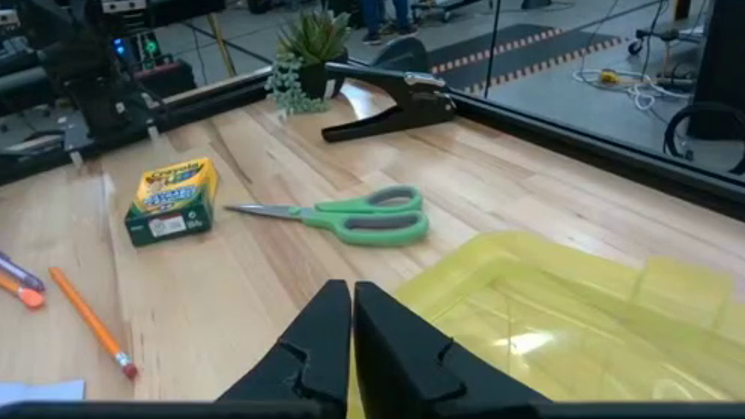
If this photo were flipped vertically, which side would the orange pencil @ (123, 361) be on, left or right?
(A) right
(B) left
B

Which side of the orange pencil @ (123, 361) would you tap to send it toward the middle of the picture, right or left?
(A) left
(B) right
A

